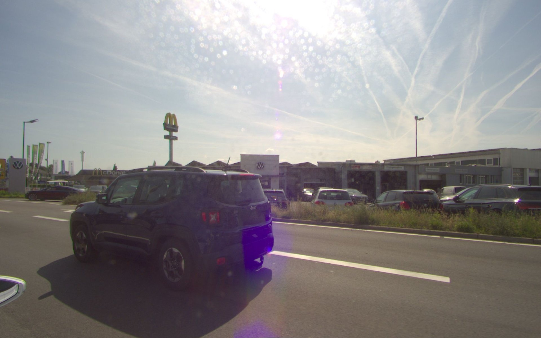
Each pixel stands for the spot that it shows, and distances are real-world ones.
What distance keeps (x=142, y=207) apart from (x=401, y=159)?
2572 inches

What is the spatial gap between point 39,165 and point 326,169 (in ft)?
178

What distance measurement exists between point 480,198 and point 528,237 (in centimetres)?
273

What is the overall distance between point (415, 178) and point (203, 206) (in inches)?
1458

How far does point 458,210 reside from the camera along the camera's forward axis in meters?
7.76

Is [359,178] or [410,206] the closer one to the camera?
[410,206]

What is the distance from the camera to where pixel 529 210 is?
23.6ft

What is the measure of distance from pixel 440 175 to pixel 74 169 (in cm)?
8625

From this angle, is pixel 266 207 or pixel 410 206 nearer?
pixel 266 207

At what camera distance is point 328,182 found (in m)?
36.5

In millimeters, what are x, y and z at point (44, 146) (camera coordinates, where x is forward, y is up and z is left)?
(52898, 5191, 43253)

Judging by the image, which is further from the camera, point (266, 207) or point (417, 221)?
point (417, 221)

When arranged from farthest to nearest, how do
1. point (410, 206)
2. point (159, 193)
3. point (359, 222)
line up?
point (410, 206) > point (359, 222) > point (159, 193)

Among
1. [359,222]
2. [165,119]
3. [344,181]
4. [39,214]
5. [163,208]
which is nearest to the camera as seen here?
[163,208]

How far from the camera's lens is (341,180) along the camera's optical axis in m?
33.3

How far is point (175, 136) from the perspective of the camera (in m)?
49.9

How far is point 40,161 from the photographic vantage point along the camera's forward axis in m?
53.1

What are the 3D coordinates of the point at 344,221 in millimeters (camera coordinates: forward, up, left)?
(8621, -1430, -2289)

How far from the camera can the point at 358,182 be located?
45.3 meters

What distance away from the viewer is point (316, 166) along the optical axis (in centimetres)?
3704

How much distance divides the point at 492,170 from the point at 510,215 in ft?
144

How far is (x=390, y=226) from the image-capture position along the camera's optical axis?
26.0 ft

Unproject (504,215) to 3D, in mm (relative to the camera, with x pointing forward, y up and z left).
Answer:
(7062, -1020, -5968)
